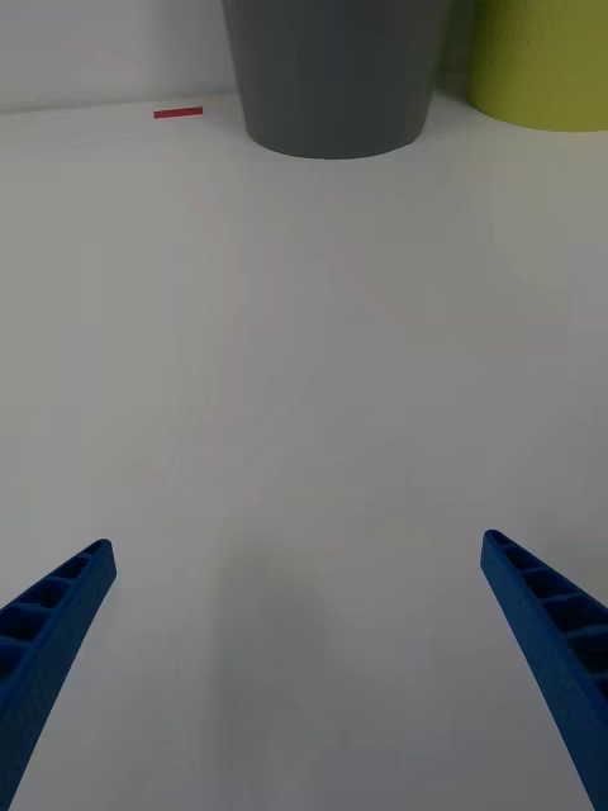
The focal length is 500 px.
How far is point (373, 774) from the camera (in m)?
0.130
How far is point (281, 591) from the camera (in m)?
0.163
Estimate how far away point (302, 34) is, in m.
0.324
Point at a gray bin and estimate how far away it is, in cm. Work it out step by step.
Pixel: (297, 77)
Edge pixels: (238, 79), (432, 79)
Apparent size = 432 - 238 = 194 px
Real size ≈ 14.7 cm
Depth = focal length × real size / apparent size = 500 × 14.7 / 194 = 37.9 cm
